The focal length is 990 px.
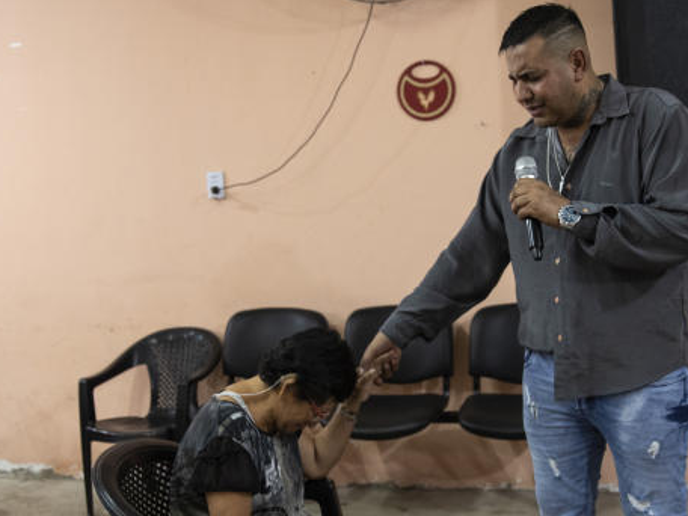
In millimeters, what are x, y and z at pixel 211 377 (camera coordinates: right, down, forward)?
(-604, 555, 4570)

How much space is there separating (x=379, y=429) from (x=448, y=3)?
1.78 meters

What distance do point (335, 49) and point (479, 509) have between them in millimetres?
2024

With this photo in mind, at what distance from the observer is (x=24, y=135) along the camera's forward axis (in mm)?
4766

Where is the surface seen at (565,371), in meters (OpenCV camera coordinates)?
(0.49, 0.25, 2.17)

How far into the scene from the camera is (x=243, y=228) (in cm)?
449

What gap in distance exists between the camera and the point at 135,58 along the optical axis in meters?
4.58

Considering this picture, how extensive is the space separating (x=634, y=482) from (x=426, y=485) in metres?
2.19

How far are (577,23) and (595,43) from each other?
191 cm

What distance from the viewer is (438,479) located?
4257 millimetres

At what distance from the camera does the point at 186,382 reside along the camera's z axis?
4.16 meters

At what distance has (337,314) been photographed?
4.39 m

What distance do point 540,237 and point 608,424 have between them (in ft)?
1.48

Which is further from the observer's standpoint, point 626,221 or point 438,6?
point 438,6

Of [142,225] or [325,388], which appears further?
[142,225]

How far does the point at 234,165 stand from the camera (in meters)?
4.48

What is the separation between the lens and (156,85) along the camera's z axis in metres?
4.55

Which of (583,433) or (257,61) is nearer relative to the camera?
(583,433)

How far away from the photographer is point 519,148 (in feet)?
7.69

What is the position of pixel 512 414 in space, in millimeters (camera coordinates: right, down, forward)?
(635, 589, 3671)

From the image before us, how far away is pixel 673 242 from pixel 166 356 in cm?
291
